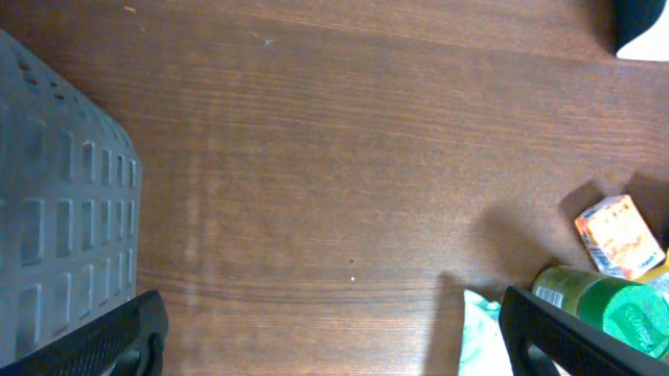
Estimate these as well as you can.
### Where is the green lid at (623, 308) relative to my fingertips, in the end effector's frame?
right: 231 mm / down: 132 mm / forward: 129 mm

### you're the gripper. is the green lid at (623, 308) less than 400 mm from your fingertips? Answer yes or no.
yes

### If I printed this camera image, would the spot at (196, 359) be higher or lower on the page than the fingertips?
lower

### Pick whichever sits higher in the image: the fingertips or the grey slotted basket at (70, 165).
the grey slotted basket at (70, 165)

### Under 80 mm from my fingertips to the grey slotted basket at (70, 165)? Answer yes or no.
no

